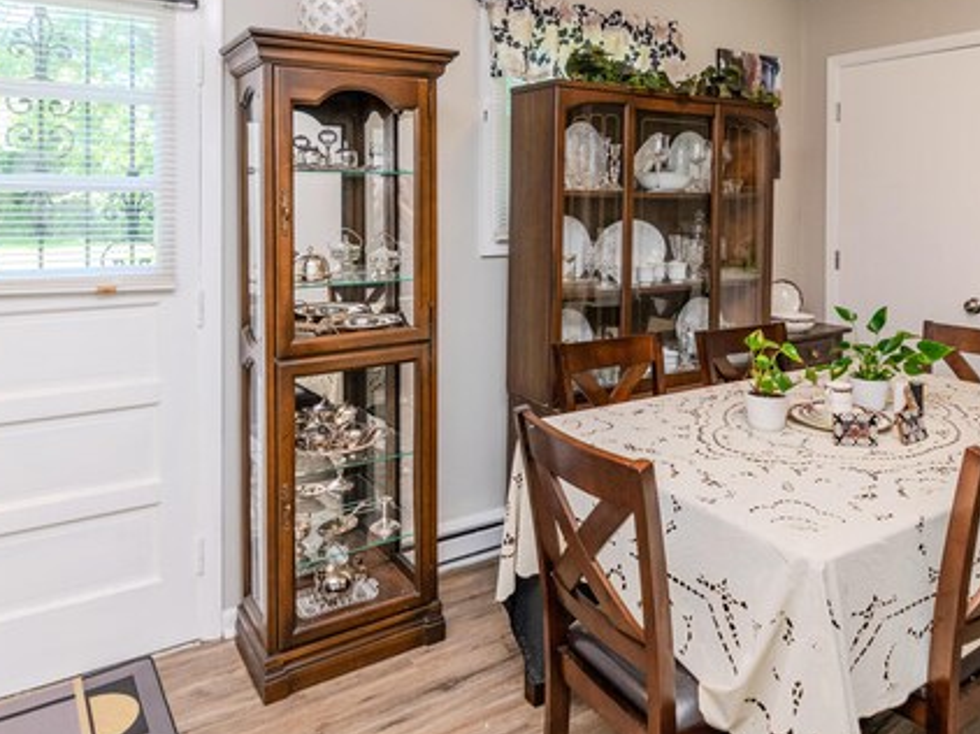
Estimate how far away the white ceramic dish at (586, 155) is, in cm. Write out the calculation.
Edge pixels: (585, 120), (584, 190)
Real size ≈ 26.4 cm
Apparent size = sqrt((585 - 584)^2 + (190 - 120)^2) = 70 px
Focal length ≈ 800 px
Depth = focal length * real size / apparent size = 800 * 26.4 / 70 = 301.7 cm
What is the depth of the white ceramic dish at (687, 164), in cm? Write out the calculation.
Edge pixels: (690, 130), (691, 191)
Real size ≈ 25.2 cm
Apparent size = sqrt((691 - 690)^2 + (191 - 130)^2) = 61 px
Depth = focal length * real size / apparent size = 800 * 25.2 / 61 = 330.5 cm
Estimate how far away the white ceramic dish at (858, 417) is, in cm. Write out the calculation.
Edge pixels: (788, 410), (891, 428)
Real size ≈ 28.5 cm
Apparent size = sqrt((891 - 788)^2 + (428 - 410)^2) = 105 px
Depth = focal length * real size / apparent size = 800 * 28.5 / 105 = 217.1 cm
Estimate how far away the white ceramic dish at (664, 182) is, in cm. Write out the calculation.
Edge pixels: (638, 180), (689, 180)
Real size ≈ 20.8 cm
Apparent size = 689 - 638 = 51 px
Depth = focal length * real size / apparent size = 800 * 20.8 / 51 = 326.3 cm
